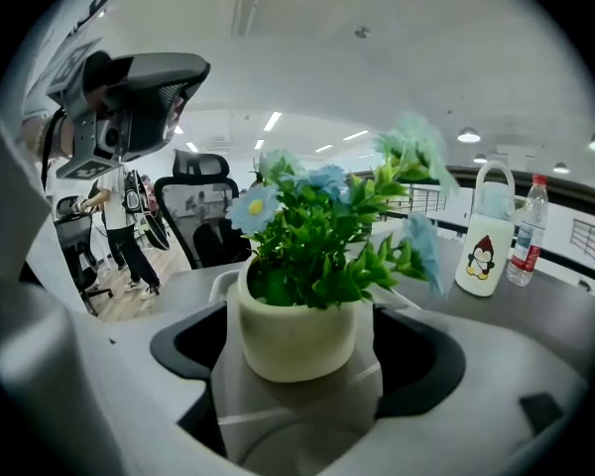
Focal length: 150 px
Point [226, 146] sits 5.56 meters from the camera.
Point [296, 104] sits 1.75 meters from the camera.
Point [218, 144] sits 5.34 meters from the camera.
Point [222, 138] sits 5.09 meters from the camera.
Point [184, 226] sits 0.59 meters from the camera.
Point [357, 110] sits 2.07 meters from the camera.
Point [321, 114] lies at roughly 1.94 meters from the camera.
